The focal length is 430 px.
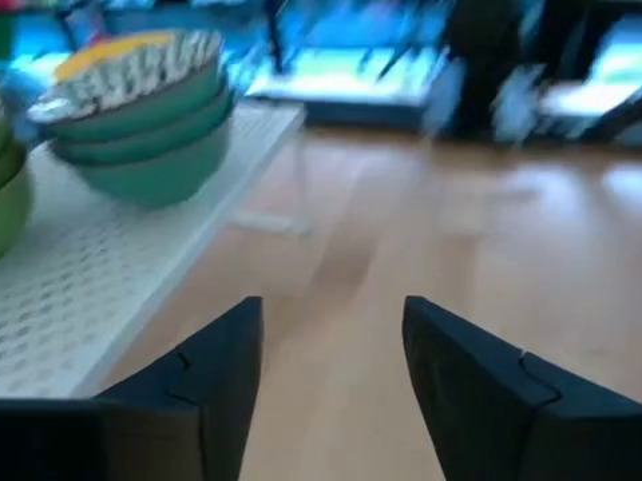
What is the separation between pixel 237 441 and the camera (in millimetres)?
85

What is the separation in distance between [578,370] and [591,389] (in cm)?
30.9

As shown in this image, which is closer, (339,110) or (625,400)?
(625,400)

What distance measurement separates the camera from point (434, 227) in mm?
459

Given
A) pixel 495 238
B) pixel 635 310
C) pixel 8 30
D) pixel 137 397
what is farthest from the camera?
pixel 8 30

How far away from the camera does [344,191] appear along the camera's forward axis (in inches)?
20.51

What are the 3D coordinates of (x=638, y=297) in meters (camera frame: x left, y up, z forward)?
(-0.260, -0.047, 0.375)

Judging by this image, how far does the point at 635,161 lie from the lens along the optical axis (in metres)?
0.53

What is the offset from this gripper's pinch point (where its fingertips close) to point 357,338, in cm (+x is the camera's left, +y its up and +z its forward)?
(-2.8, -6.0, 24.8)

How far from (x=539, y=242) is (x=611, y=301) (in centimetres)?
8.1

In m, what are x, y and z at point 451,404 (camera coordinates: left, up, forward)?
(-0.024, -0.030, 0.081)

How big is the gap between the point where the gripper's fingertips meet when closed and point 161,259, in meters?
0.16

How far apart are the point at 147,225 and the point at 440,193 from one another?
0.34 m

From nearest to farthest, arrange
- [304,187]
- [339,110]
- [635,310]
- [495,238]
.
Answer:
1. [635,310]
2. [495,238]
3. [304,187]
4. [339,110]

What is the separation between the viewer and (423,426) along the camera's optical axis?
298 millimetres

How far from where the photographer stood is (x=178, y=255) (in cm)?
24.6

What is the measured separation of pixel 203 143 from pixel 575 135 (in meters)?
0.50

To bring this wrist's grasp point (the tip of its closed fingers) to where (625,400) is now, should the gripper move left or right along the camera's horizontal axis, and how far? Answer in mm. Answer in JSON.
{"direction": "right", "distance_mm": 41}

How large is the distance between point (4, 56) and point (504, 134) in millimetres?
4619

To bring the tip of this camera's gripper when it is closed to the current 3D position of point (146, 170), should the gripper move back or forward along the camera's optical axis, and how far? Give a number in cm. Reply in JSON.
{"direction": "forward", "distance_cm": 12.2}

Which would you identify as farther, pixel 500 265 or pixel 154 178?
pixel 500 265

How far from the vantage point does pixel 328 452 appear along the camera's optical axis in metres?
0.29

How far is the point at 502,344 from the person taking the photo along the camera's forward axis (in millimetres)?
80

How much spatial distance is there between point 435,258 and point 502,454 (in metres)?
0.37

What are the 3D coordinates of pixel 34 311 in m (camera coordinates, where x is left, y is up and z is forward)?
(0.154, -0.038, 0.219)

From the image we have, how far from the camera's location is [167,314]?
0.39 m

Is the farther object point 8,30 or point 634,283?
point 8,30
